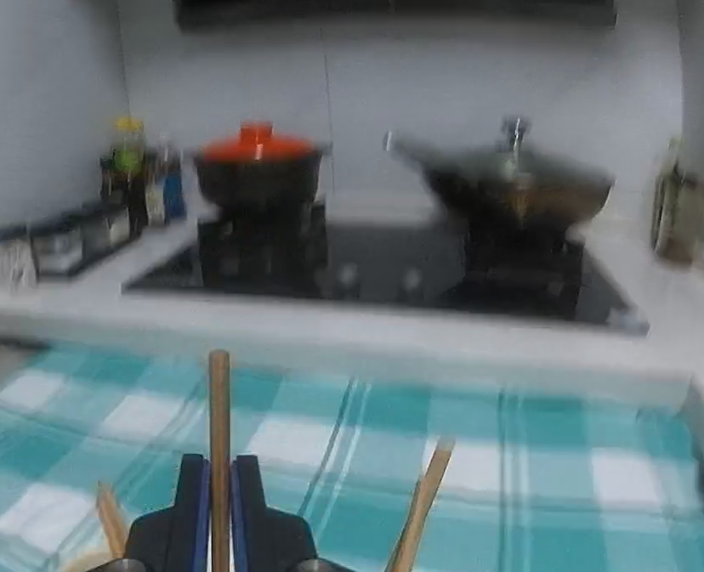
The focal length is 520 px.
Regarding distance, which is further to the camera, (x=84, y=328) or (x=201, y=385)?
(x=84, y=328)

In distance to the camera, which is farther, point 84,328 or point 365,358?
point 84,328

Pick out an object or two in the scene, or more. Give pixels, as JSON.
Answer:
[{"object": "light wooden chopstick", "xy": [218, 415]}]

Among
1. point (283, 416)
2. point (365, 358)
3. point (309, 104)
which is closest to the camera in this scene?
point (283, 416)

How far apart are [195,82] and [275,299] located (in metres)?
0.653

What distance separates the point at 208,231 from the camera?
0.833m

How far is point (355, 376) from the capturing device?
0.592 metres

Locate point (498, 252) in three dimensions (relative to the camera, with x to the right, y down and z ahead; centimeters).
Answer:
(22.6, -5.3, 77.6)

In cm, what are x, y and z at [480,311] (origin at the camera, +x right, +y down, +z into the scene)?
(16.7, 3.0, 65.7)

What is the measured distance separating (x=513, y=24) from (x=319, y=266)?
0.645 meters

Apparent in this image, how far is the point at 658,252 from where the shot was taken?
3.028 ft

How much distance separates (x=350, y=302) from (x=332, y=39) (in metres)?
0.620

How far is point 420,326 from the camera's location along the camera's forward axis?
619 mm

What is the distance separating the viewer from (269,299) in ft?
2.271

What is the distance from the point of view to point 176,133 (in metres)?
1.121

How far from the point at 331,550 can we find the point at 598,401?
1.173 feet

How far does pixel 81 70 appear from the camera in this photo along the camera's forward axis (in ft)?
2.998

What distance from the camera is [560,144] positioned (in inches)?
39.31
